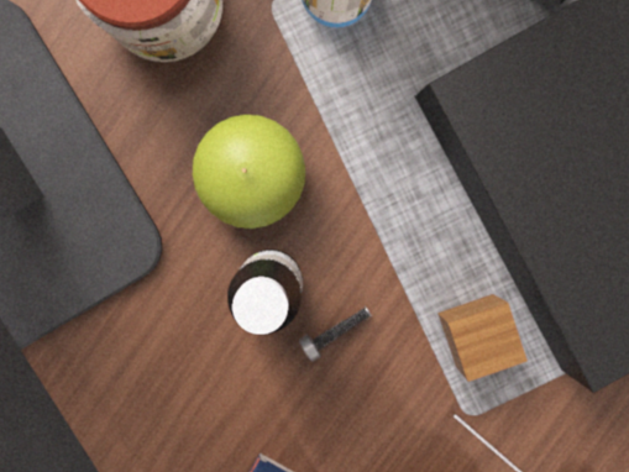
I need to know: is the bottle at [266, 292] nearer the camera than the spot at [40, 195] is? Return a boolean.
True
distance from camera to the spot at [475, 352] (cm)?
Around 50.1 centimeters
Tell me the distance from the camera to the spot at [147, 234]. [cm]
Around 53.0 centimeters
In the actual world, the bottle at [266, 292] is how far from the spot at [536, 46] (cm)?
Around 22.8 centimeters
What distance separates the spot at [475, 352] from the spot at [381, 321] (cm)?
Around 7.5 centimeters
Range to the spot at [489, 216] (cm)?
Around 50.2 centimeters
